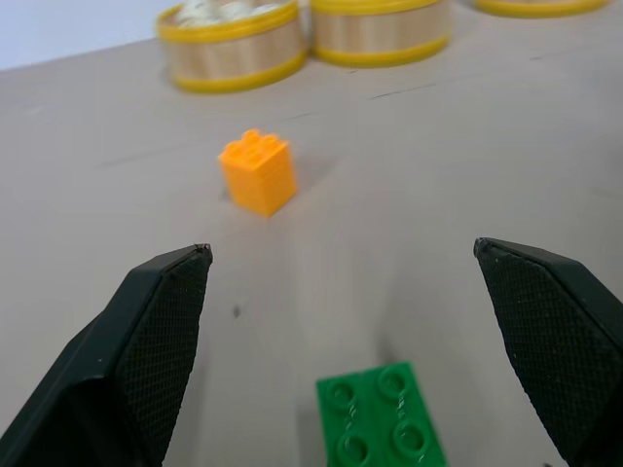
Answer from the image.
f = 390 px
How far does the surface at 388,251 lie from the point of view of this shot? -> 193 mm
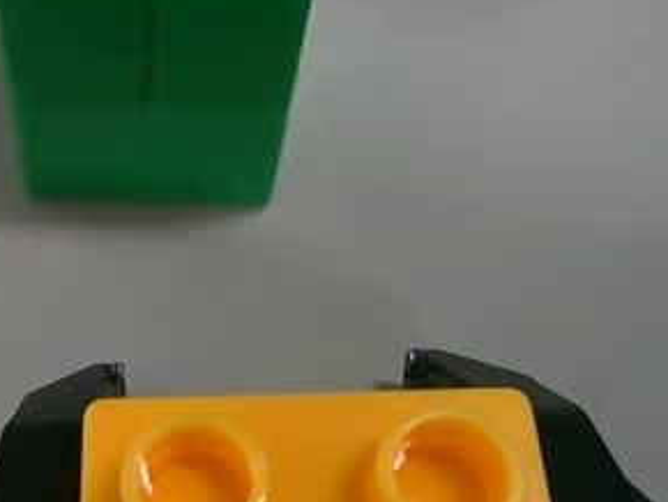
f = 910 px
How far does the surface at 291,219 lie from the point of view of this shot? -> 121 mm
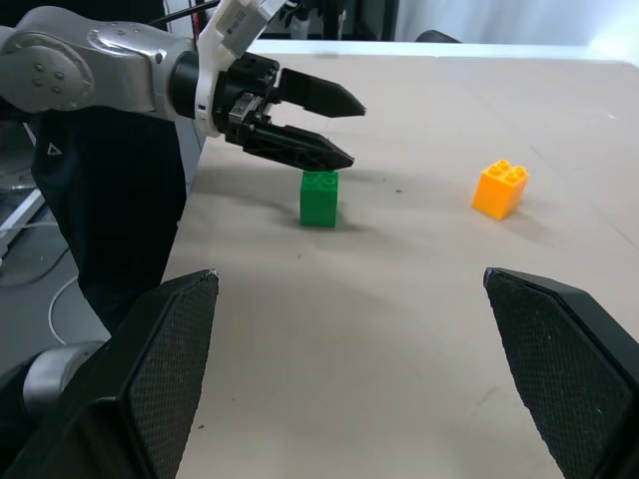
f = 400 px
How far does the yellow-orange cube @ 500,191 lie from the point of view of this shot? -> 335 mm
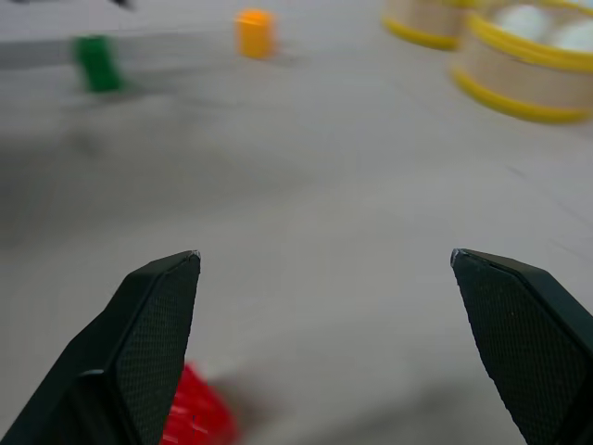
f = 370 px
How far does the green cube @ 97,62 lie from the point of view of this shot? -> 317 mm
